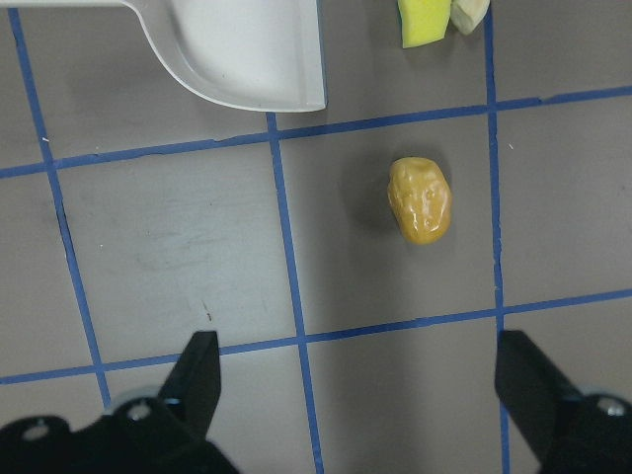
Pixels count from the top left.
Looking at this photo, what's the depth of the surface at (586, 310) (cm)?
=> 56.4 cm.
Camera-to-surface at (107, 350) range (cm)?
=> 53.8 cm.
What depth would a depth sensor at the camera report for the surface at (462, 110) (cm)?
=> 50.4 cm.
